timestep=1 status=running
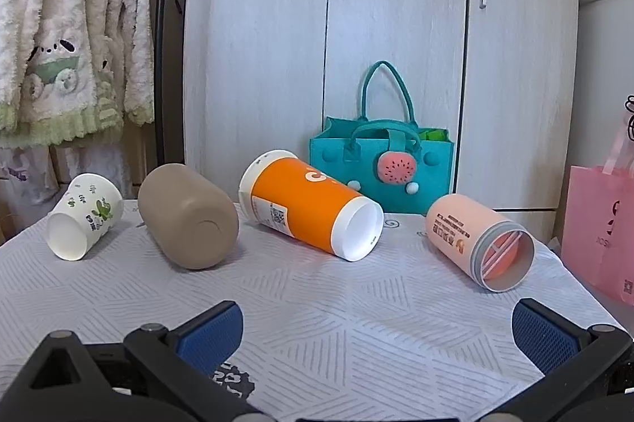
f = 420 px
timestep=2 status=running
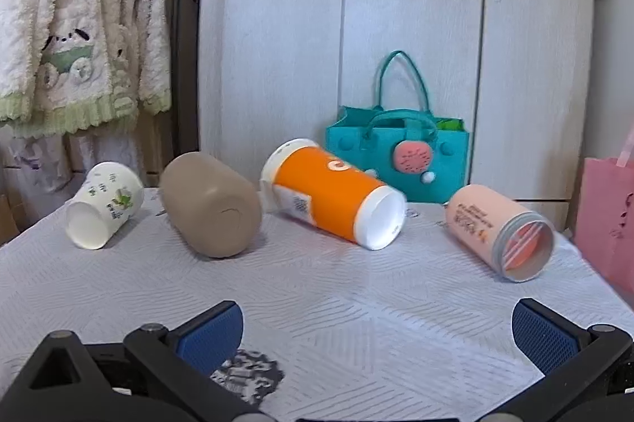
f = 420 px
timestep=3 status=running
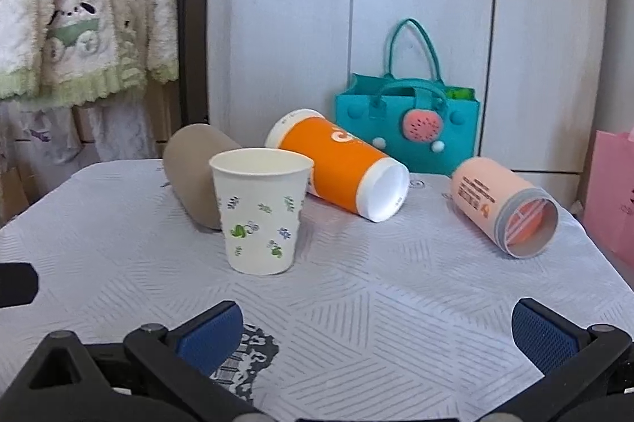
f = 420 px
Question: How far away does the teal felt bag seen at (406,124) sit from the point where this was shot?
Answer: 0.809 metres or so.

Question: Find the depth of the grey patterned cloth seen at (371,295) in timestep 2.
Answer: 0.315 metres from the camera.

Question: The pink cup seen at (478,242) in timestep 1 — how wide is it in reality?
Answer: My estimate is 0.058 metres.

